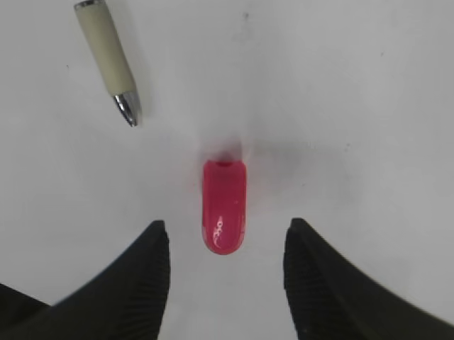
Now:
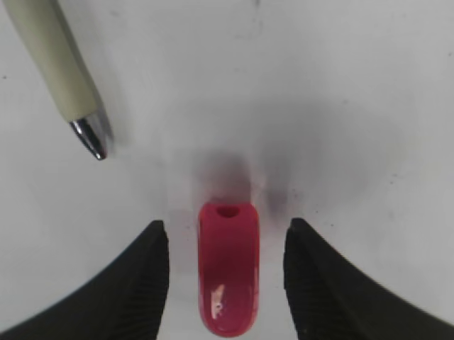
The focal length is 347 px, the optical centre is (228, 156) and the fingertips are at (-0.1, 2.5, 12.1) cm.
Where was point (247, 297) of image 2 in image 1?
[236, 222]
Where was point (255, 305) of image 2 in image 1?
[242, 229]
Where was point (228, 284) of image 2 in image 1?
[224, 214]
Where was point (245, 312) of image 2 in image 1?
[235, 233]
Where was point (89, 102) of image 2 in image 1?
[127, 83]
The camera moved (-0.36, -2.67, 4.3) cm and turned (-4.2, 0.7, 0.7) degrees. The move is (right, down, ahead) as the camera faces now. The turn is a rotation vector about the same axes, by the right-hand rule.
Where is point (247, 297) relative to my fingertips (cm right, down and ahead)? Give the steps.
Same point in image 1: (236, 222)
Lens distortion: small
With the camera's turn undone = (236, 222) rotated by (4.2, -0.7, -0.7) degrees = (232, 196)
Shift in y = 196 - 297 = -101 px
Pixels from centre = 196 - 156 = 40 px
Depth = (focal length × move down - pixels from centre × move ahead) / shift = (347 × (-2.67) - 40 × 4.3) / (-101) = (-926.49 - 172) / (-101) = -1098.49 / (-101) = 10.9 cm
Right of the camera = (x - centre x) × depth / focal length = (247 - 228) × 10.9 / 347 = 0.6 cm
Down from the camera = (y - centre y) × depth / focal length = (297 - 156) × 10.9 / 347 = 4.4 cm
From the fingertips = (right, down, depth) - fingertips = (0.6, 4.4, 10.9) - (-0.1, 2.5, 12.1) = (0.7, 1.9, -1.2) cm
Between the fingers? maybe
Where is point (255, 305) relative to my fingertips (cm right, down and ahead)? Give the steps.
Same point in image 1: (242, 229)
Lens distortion: small
With the camera's turn undone = (242, 229) rotated by (4.2, -0.7, -0.7) degrees = (238, 203)
Shift in y = 203 - 305 = -102 px
Pixels from centre = 203 - 156 = 47 px
Depth = (focal length × move down - pixels from centre × move ahead) / shift = (347 × (-2.67) - 47 × 4.3) / (-102) = (-926.49 - 202.1) / (-102) = -1128.59 / (-102) = 11.1 cm
Right of the camera = (x - centre x) × depth / focal length = (255 - 228) × 11.1 / 347 = 0.9 cm
Down from the camera = (y - centre y) × depth / focal length = (305 - 156) × 11.1 / 347 = 4.8 cm
From the fingertips = (right, down, depth) - fingertips = (0.9, 4.8, 11.1) - (-0.1, 2.5, 12.1) = (1.0, 2.3, -1.0) cm
Between the fingers? maybe
